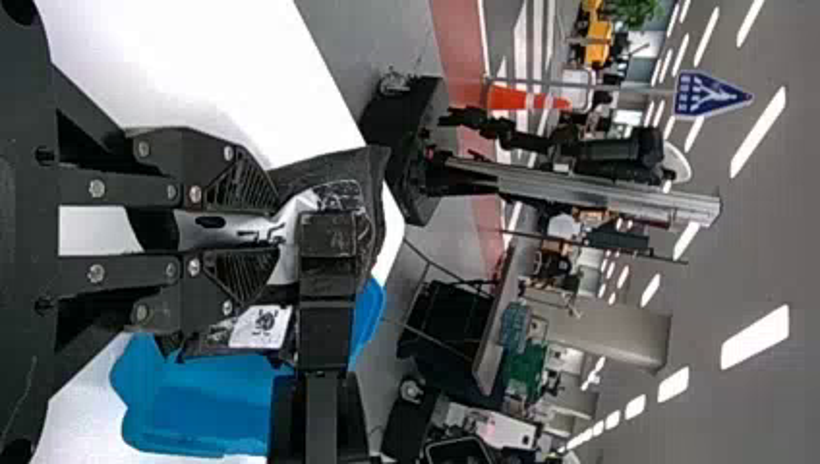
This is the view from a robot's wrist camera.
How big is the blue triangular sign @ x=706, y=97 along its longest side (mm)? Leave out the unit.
499
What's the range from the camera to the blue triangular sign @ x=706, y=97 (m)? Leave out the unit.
2.956
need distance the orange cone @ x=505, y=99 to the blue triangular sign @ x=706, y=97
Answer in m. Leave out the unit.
1.543
